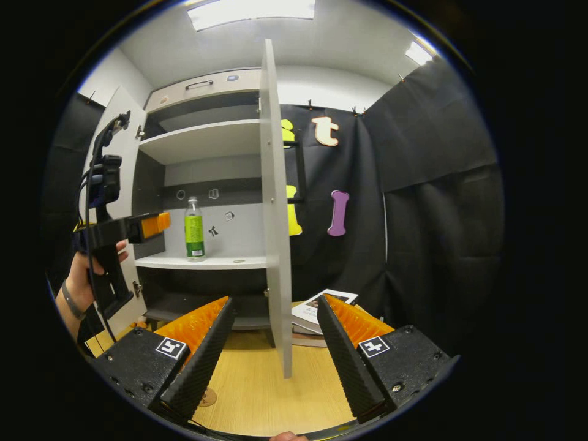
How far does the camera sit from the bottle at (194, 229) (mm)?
506 millimetres, roughly.
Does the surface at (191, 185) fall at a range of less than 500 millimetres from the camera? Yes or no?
no
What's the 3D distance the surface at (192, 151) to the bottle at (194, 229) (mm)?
Approximately 354 millimetres.
